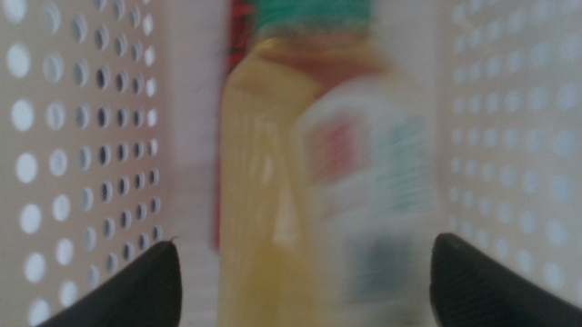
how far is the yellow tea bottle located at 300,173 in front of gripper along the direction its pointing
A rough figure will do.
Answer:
1 in
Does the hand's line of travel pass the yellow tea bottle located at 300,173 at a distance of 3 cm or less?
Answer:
yes
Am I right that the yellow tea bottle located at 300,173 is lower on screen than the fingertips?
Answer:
no
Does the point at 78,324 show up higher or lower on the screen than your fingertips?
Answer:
lower
